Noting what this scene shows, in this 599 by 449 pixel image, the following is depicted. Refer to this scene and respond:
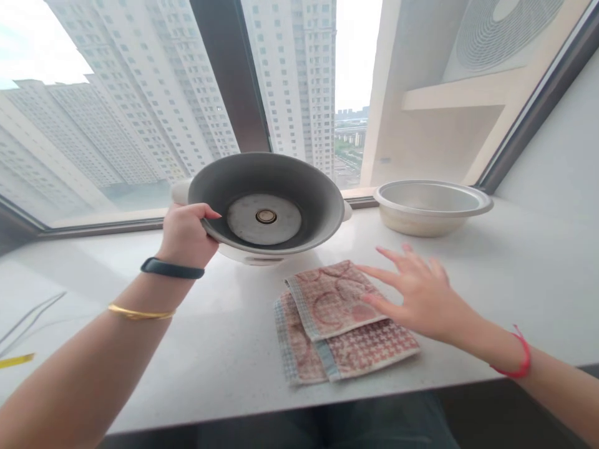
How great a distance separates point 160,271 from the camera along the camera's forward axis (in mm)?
210

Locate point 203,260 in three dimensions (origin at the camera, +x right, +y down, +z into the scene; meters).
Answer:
(-0.117, 0.058, 0.238)

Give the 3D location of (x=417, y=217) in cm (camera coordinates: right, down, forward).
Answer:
(25.2, -1.9, 40.6)

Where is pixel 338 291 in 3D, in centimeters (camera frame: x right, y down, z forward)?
(6.8, 15.0, 32.9)

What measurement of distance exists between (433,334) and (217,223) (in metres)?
0.36

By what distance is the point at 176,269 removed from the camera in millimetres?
217

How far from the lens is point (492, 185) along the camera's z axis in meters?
0.60

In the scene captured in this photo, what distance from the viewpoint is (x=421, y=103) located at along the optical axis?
969mm

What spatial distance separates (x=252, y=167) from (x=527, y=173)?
2.354 ft

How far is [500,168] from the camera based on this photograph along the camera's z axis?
56.2 cm

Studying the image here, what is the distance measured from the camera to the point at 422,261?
0.29 meters

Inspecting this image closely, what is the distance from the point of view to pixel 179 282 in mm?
226

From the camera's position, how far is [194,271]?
23.2 centimetres

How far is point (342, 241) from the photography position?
720 millimetres
